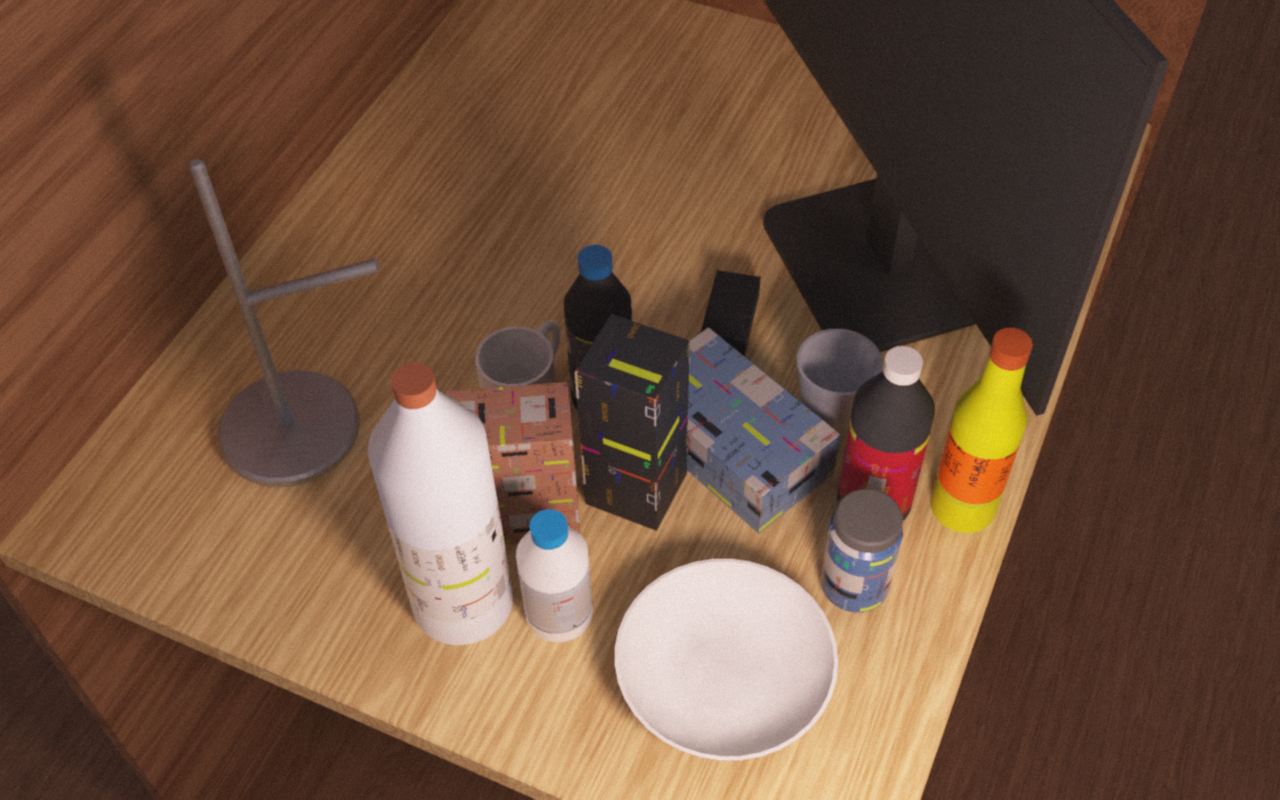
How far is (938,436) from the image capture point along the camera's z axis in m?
1.336

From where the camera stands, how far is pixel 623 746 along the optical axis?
3.776 ft

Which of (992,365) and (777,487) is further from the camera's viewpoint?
(777,487)

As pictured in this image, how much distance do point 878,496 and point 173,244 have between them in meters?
0.719

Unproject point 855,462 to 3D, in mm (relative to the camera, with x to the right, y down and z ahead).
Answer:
(185, 54, 1216)

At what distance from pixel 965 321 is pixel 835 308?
0.129 meters

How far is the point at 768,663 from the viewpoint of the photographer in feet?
3.903

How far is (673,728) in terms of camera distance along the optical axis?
1.143 m

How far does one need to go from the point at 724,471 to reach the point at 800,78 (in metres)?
0.604

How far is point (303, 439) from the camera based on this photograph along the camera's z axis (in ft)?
4.352

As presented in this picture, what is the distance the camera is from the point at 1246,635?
80.48 inches

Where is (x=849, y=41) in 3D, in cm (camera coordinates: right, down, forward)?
(20.1, -34.4, 135.5)

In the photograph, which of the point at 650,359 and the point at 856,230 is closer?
the point at 650,359

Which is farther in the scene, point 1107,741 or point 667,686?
point 1107,741

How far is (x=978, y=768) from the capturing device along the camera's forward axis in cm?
192.7

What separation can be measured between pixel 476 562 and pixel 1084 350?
1.543 meters

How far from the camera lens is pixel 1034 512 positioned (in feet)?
7.144
